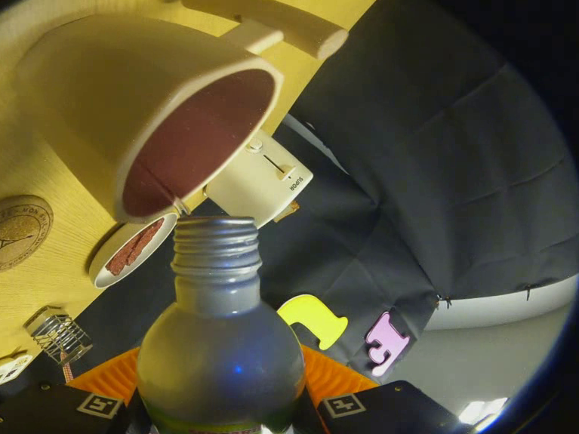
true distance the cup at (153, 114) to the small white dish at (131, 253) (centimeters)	45
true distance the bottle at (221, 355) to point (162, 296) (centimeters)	63
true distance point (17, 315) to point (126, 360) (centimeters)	31
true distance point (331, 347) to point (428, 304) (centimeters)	74
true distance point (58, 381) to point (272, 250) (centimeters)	86
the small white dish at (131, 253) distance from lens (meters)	0.39
